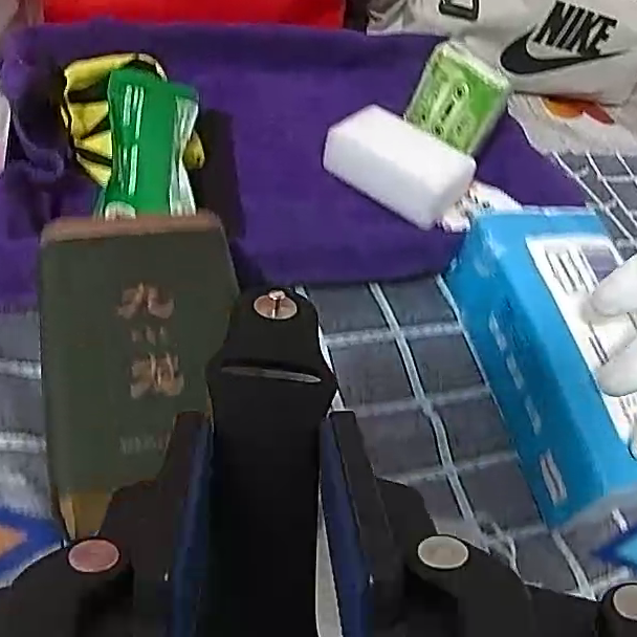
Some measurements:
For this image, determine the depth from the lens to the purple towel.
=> Roughly 45.8cm.
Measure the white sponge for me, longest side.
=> Roughly 8.6cm.
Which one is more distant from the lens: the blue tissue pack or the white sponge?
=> The white sponge.
